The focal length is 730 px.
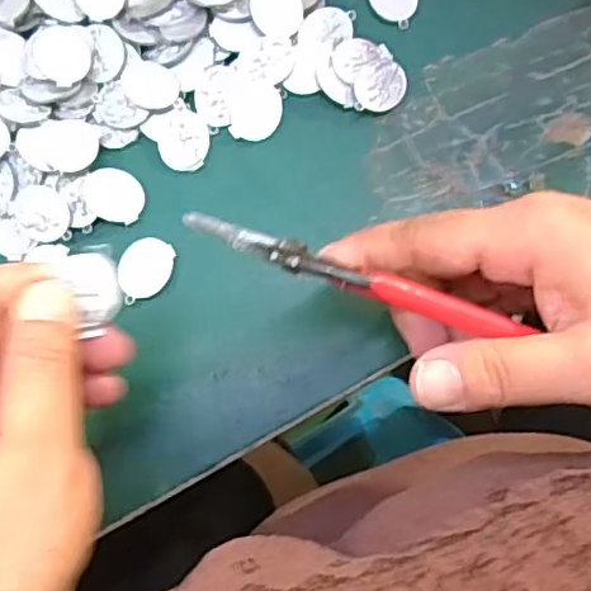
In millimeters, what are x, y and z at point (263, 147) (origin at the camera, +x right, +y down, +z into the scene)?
(-14, -64, 311)

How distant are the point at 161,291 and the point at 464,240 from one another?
13.1 cm

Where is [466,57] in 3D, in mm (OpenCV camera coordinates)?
(74, -104, 315)

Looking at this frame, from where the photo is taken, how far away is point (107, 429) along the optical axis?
293 mm

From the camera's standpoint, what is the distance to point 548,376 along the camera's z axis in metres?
0.209

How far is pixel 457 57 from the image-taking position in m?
0.314

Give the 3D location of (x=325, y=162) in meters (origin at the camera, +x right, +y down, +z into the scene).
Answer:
(0.013, -0.057, 0.310)

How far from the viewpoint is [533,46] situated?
1.038ft

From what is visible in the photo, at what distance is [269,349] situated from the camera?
0.296 meters

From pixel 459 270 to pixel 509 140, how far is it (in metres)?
0.101

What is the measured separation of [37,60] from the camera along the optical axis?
302mm

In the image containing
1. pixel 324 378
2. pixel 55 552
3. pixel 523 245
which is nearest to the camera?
pixel 55 552

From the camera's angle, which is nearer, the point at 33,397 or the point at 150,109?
the point at 33,397

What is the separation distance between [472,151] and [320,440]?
0.607 m

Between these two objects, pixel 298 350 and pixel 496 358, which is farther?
pixel 298 350

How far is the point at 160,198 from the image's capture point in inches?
12.05

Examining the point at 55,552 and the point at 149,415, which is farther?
the point at 149,415

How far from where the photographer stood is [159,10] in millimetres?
308

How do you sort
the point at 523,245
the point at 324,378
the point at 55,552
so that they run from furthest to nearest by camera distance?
the point at 324,378, the point at 523,245, the point at 55,552

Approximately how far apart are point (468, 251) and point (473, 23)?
141 mm

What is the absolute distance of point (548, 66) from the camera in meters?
0.313

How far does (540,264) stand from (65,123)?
19.9cm

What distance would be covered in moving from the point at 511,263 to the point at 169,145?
0.155 meters
